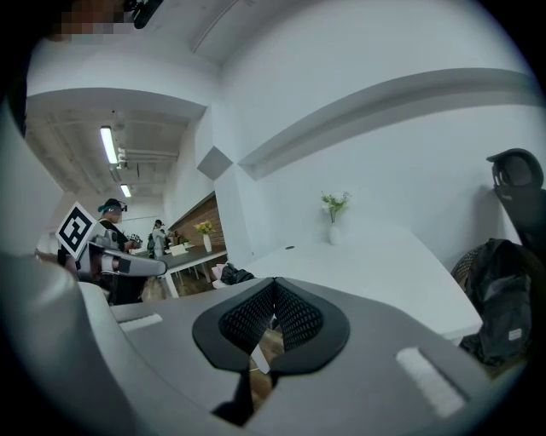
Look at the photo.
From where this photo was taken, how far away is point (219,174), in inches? The camera is 44.3 in from point (219,174).
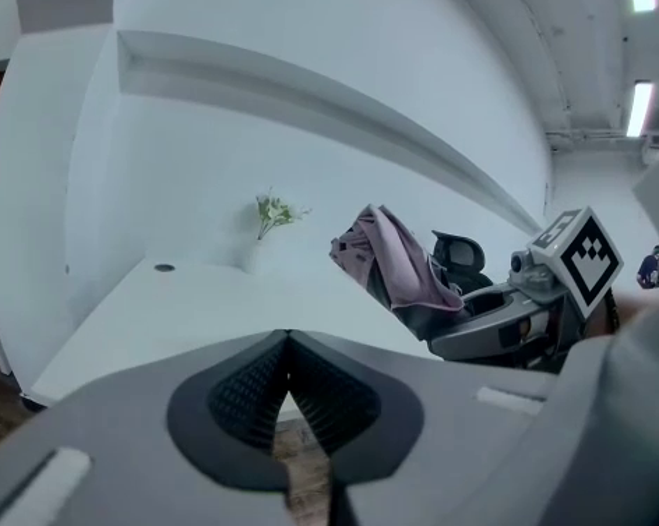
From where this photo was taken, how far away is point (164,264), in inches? The camera is 22.0 in from point (164,264).
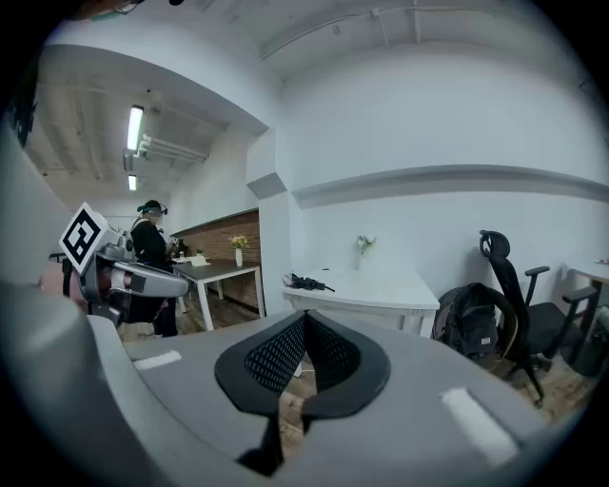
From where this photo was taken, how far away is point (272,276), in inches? The camera is 54.8 in from point (272,276).
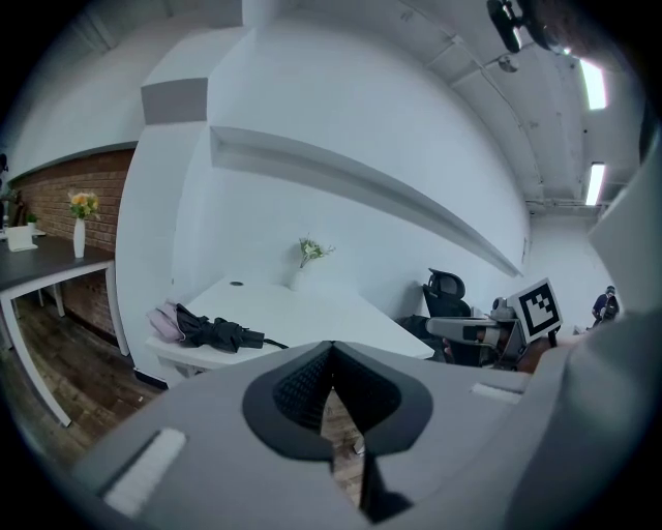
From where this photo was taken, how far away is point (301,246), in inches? The camera is 29.4 in from point (301,246).
